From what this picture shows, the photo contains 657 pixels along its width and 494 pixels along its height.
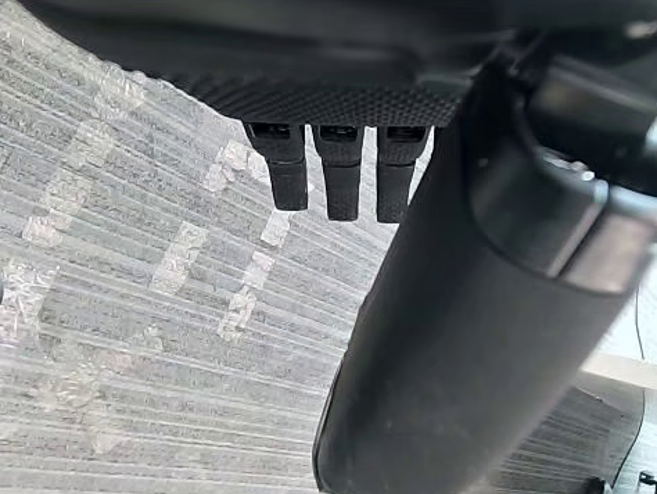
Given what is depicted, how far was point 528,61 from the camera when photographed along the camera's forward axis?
4.6 centimetres

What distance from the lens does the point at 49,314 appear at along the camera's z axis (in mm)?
552

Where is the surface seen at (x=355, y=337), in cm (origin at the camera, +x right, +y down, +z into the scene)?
(0.4, 1.4, 6.5)

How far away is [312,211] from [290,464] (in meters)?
0.45

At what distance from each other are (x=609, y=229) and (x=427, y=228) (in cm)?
2.0

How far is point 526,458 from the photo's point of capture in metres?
1.13

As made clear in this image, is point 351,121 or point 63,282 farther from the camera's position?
point 63,282

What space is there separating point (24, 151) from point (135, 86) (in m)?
0.15

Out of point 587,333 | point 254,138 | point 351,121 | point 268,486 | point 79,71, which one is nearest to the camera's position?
point 587,333

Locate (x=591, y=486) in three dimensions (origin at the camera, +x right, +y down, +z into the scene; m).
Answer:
(0.912, 0.833, 1.345)

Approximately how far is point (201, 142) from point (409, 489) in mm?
619

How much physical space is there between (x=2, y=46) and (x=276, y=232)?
39.8cm

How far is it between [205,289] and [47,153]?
25.8cm

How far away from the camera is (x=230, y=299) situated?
0.67 m

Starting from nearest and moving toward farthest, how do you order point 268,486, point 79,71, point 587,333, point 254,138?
1. point 587,333
2. point 254,138
3. point 79,71
4. point 268,486

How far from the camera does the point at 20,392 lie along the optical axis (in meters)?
0.54

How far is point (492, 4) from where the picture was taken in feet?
0.14

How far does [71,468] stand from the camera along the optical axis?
571mm

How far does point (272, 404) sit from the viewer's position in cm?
71.6

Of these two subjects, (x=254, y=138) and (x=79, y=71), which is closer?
(x=254, y=138)

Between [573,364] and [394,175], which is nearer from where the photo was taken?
[573,364]

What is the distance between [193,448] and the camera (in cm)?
65.2

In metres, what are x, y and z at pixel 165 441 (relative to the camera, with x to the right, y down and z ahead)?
(-0.234, 0.283, 0.630)
